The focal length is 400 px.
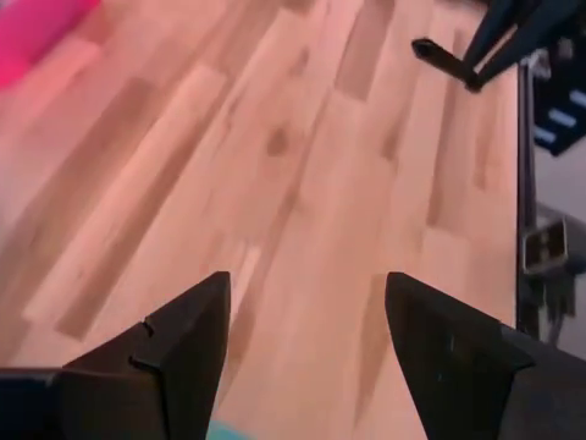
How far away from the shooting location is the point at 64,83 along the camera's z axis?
13.80 inches

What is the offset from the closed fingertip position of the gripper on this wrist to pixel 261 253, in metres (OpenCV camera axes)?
(-0.032, 0.007, 0.215)

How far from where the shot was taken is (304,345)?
0.983 feet

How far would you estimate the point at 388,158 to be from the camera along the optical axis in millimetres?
406

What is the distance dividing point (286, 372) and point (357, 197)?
0.558 ft

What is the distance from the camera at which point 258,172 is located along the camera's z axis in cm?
35.8

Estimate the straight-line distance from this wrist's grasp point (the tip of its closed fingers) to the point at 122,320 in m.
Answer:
0.214

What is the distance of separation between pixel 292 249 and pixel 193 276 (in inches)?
3.30

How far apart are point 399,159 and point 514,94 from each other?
8.88 inches

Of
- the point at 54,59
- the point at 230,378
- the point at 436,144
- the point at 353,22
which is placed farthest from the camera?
the point at 353,22

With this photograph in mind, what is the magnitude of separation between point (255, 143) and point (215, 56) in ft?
0.381

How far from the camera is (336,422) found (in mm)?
280

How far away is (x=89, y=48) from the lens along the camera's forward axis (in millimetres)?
376

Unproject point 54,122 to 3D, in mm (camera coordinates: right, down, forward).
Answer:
(-204, -83, 330)

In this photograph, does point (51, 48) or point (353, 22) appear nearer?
point (51, 48)

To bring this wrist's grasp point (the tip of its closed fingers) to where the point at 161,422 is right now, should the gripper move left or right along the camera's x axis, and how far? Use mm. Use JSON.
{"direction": "left", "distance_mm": 26}

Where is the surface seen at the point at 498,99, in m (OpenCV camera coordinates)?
(0.256, -0.150, 0.500)

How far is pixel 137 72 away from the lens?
14.84 inches

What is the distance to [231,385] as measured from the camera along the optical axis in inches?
10.78

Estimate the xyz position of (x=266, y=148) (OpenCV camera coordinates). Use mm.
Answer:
(-25, -67, 373)

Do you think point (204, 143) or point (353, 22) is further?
point (353, 22)

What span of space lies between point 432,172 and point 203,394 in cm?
37.8

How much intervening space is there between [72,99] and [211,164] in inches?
5.41

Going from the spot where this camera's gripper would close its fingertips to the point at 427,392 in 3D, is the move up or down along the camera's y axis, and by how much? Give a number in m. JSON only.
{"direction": "down", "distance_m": 0.017}

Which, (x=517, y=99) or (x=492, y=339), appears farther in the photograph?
(x=517, y=99)

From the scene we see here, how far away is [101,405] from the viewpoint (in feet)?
0.132

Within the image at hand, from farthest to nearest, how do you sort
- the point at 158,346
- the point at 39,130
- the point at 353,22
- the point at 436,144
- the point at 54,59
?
the point at 353,22 → the point at 436,144 → the point at 54,59 → the point at 39,130 → the point at 158,346
